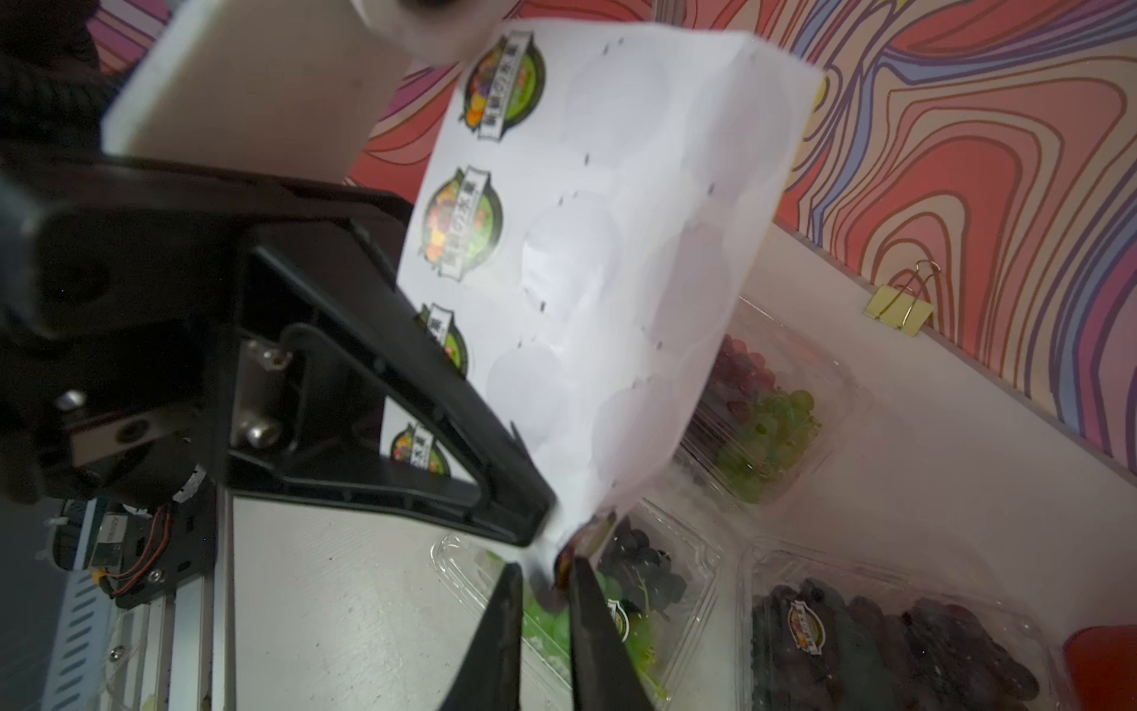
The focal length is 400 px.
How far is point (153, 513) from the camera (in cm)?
35.7
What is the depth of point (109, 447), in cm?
9.1
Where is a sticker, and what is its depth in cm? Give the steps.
Position in the image: (507, 77)
Endpoints: (479, 60), (532, 111)
Apparent span = √((532 − 479)² + (111 − 60)²) = 74 px
Real span ≈ 1.6 cm
Distance = focal length × real span ÷ apparent span = 400 × 1.6 ÷ 74 = 8.6 cm
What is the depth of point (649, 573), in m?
0.29
